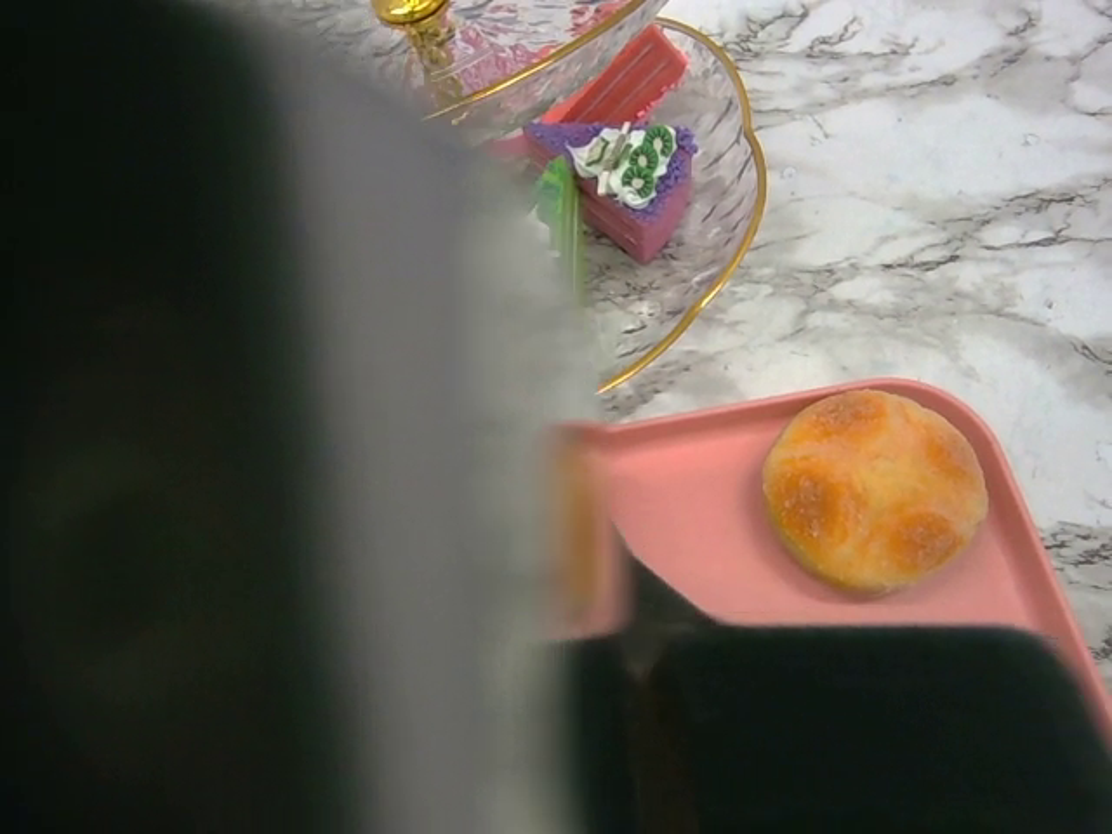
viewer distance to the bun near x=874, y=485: 20.5 cm.
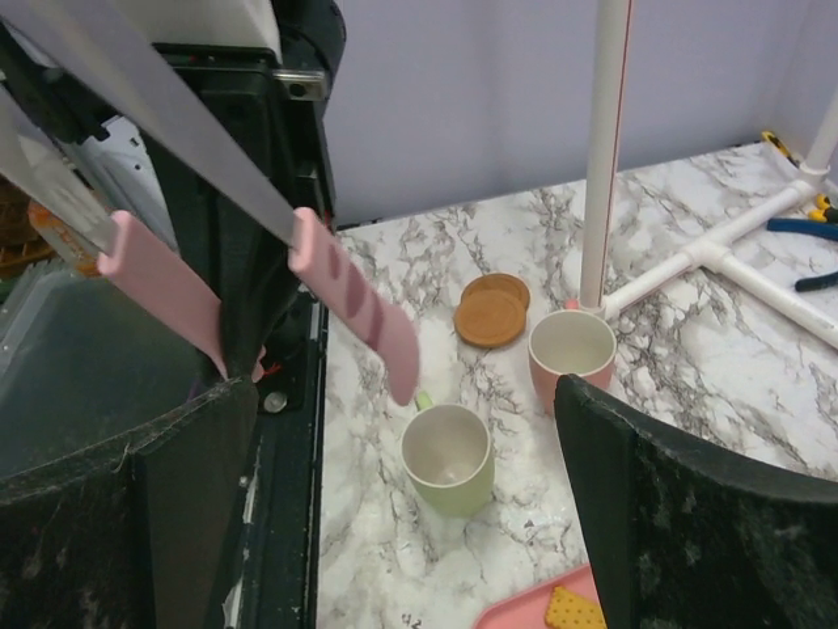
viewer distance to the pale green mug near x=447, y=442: 50.8 cm.
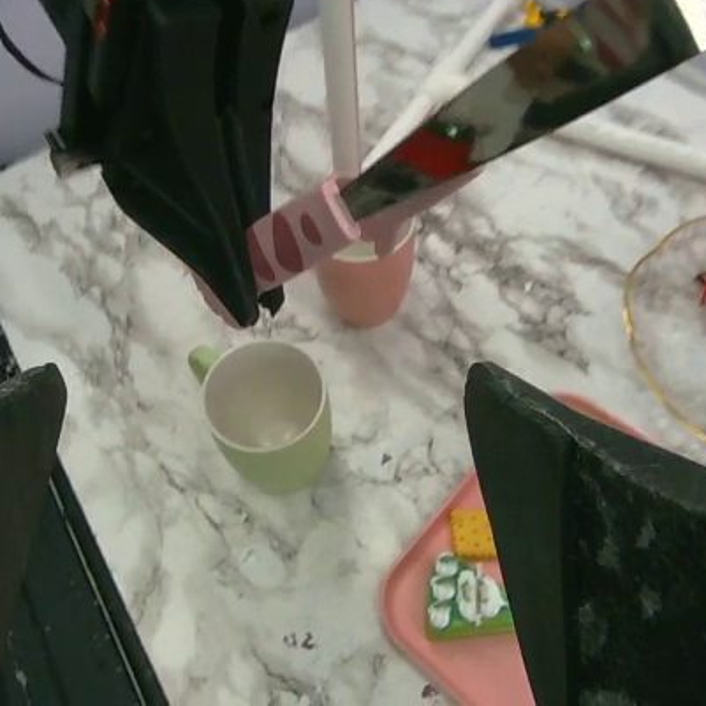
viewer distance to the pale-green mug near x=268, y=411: 51.5 cm.
